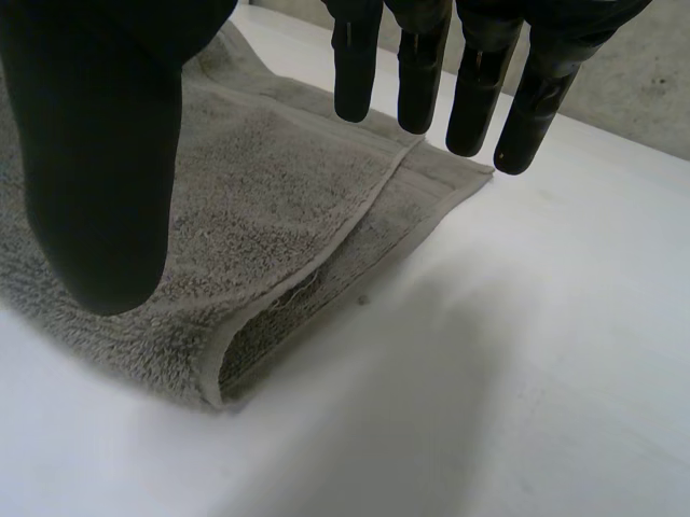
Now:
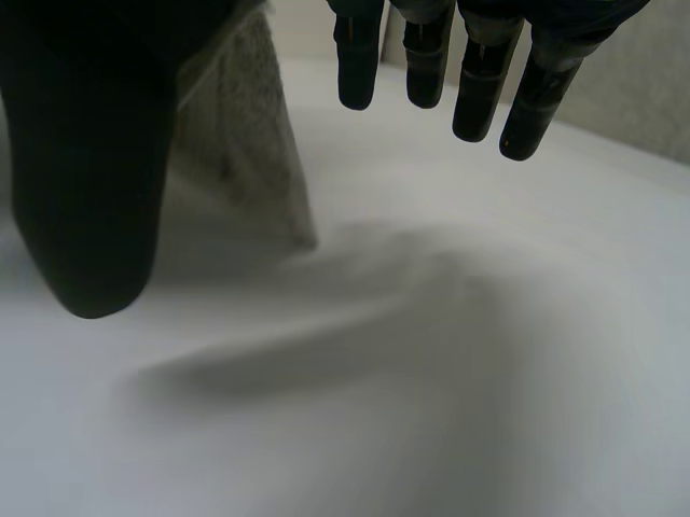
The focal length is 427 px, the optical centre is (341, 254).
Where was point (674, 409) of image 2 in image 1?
[442, 232]
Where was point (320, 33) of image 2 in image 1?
out of view
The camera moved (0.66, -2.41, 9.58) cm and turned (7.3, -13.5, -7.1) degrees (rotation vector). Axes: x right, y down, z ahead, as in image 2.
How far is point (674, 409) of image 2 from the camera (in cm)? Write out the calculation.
Match in image 1: (442, 232)
Lens distortion: small
Without the rotation = (442, 232) rotated by (-7.3, 13.5, 7.1) degrees = (556, 308)
Parallax in x = 556 - 674 = -118 px
Pixels from centre = 556 - 341 = 215 px
Depth = (focal length * move right - pixels from centre * move ahead) / parallax = (427 * 0.66 - 215 * 9.58) / (-118) = (281.82 - 2059.7) / (-118) = -1777.88 / (-118) = 15.1 cm
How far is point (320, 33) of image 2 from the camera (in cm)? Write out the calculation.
Match in image 1: out of view, so can't triangulate
Depth by eye ≈ 77.2 cm
